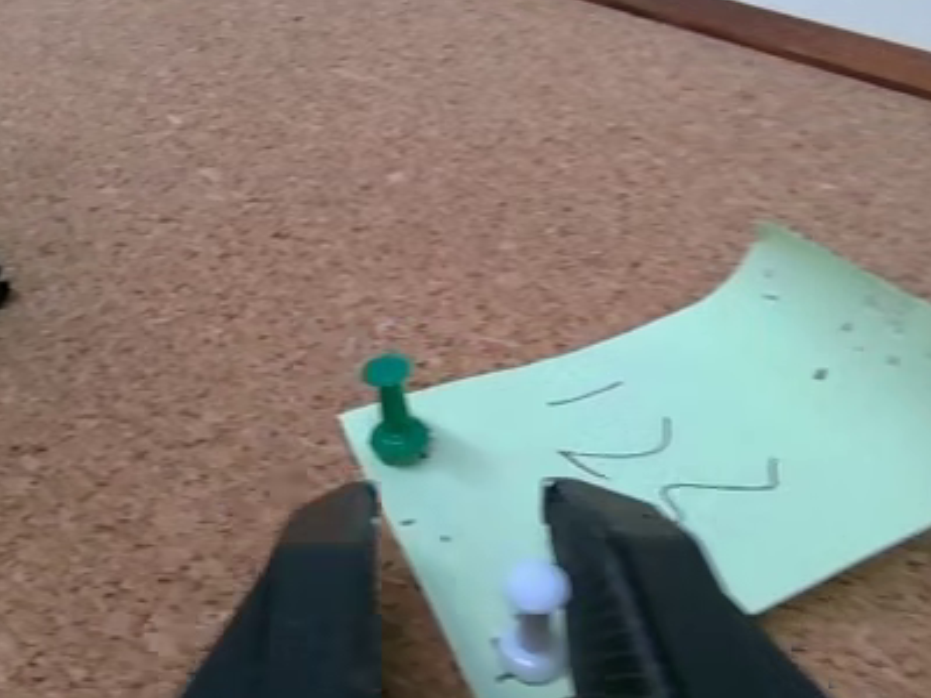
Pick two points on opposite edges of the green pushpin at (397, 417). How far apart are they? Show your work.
True span ≈ 1.5 cm
Edges: (391, 354), (403, 465)
Apparent span = √((403 - 391)² + (465 - 354)²) = 112 px
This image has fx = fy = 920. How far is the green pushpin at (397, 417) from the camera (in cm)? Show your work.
Depth = focal length · true span / apparent span = 920 · 1.5 / 112 = 12.3 cm
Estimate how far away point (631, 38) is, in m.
0.214
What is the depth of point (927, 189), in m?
0.165
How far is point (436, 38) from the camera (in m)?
0.217
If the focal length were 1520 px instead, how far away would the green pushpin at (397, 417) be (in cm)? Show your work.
Depth = focal length · true span / apparent span = 1520 · 1.5 / 112 = 20.4 cm
